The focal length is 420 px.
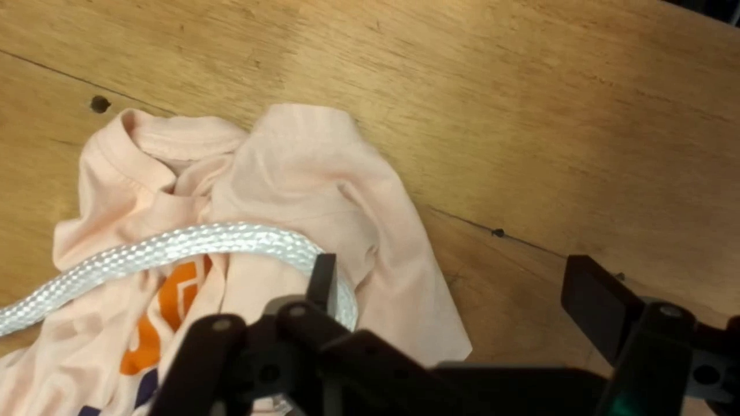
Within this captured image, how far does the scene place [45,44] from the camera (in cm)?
22.5

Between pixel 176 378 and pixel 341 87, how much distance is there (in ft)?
0.559

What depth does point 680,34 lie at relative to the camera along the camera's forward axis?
0.729ft

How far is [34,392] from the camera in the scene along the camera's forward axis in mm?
190

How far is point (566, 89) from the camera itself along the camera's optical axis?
0.223 m

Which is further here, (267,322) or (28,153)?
(28,153)

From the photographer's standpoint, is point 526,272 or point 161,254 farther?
point 526,272

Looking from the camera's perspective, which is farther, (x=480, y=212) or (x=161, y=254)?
(x=480, y=212)

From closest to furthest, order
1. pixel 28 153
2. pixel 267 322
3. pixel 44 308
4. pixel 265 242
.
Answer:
1. pixel 267 322
2. pixel 265 242
3. pixel 44 308
4. pixel 28 153

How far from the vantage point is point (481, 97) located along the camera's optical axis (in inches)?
8.80

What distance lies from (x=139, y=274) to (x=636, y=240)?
247mm

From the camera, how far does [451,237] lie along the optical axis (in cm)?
22.5

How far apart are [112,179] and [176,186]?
0.033m

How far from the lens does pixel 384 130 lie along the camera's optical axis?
0.736 ft

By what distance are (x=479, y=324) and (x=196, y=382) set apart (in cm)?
16.9

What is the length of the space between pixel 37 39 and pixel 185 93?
3.30 inches

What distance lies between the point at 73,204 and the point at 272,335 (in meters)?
0.178

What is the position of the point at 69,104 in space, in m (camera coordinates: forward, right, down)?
(0.225, -0.160, -0.056)

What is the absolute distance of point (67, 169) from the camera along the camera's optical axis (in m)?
0.226

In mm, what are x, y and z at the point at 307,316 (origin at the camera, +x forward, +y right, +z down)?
(113, -17, 28)

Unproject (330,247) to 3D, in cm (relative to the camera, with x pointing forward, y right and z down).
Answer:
(18.4, -1.8, 1.6)

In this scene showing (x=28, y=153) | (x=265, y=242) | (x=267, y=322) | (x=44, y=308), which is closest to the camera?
(x=267, y=322)

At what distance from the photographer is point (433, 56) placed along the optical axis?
22.4cm
